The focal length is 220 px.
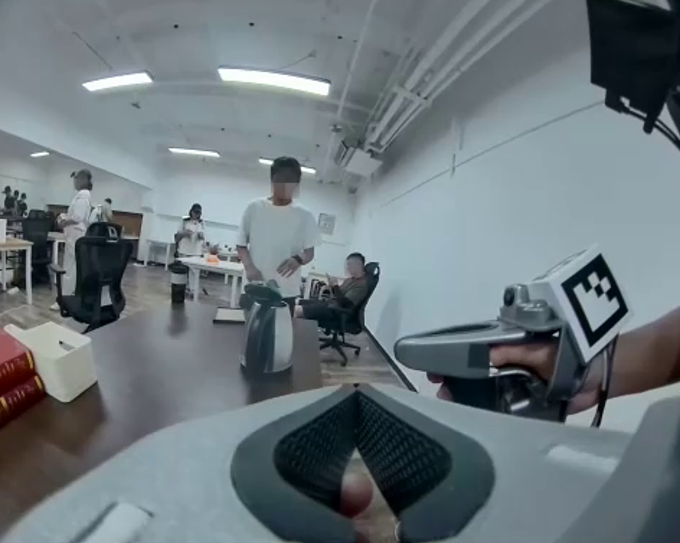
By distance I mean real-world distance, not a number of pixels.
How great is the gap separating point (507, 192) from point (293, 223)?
1.432 meters

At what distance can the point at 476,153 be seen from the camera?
149.2 cm

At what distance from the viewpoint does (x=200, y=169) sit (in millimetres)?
4908

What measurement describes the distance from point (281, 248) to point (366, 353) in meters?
1.887

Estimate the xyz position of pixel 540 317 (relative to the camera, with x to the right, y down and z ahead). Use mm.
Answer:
(150, 34, 123)

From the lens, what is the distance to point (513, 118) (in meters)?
1.086

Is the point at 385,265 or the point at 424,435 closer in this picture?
the point at 424,435

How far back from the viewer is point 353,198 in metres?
5.836

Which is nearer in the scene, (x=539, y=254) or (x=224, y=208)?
(x=539, y=254)

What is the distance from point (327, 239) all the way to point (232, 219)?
2.537 m

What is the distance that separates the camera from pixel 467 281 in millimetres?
1471

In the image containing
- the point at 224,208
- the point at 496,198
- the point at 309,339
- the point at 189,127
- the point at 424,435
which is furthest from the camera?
the point at 224,208

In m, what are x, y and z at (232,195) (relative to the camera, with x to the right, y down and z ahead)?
(-2.767, -1.964, 5.206)

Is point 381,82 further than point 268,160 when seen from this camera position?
No

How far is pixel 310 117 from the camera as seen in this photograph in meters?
3.368

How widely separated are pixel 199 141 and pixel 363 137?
4.065 m

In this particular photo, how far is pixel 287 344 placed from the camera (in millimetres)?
598

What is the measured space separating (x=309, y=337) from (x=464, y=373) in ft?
2.786

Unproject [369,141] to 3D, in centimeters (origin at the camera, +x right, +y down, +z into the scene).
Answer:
(40.5, -188.5, 287.8)

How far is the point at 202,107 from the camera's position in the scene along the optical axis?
3142 millimetres

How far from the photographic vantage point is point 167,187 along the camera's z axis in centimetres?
475.0

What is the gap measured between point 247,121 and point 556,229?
4.914 m

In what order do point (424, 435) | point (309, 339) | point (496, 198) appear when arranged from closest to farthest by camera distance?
point (424, 435) < point (309, 339) < point (496, 198)
